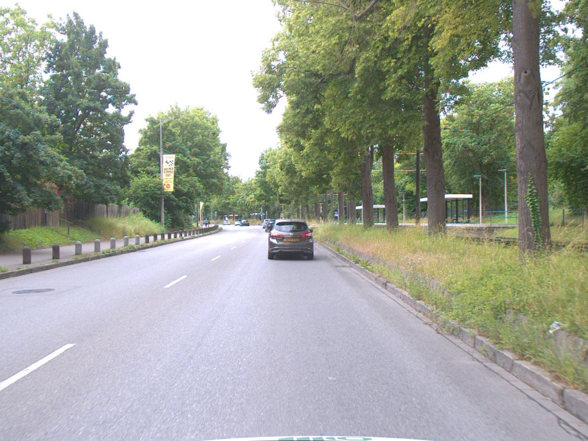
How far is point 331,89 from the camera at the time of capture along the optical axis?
2004 cm

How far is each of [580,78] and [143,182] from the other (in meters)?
41.1

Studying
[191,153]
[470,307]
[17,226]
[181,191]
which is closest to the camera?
[470,307]

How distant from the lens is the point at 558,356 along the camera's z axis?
17.5ft

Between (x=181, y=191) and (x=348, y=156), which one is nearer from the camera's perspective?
(x=348, y=156)

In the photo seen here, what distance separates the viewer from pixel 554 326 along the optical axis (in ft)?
20.8

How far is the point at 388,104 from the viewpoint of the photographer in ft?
69.7

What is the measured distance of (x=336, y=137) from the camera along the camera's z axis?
27.1 meters

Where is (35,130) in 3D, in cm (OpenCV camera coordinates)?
(-1097, -365, 2517)

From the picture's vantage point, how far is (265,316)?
9370mm

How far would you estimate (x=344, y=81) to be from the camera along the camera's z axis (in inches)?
752

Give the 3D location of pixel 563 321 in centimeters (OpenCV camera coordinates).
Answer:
(276, 98, 608)

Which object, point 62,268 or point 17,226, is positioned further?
point 17,226

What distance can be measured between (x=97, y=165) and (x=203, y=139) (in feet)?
134

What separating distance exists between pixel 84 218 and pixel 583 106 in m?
33.2

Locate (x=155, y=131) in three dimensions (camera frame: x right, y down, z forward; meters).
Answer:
(-15.61, -9.55, 66.93)

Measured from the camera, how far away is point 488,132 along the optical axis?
2309 inches

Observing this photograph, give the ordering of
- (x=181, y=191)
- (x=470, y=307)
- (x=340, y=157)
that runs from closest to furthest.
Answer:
1. (x=470, y=307)
2. (x=340, y=157)
3. (x=181, y=191)

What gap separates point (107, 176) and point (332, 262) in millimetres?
25273

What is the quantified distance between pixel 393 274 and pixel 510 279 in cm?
552

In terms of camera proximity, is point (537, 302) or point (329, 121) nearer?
point (537, 302)

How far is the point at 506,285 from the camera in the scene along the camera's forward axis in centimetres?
824

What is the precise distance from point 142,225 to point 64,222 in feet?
39.7
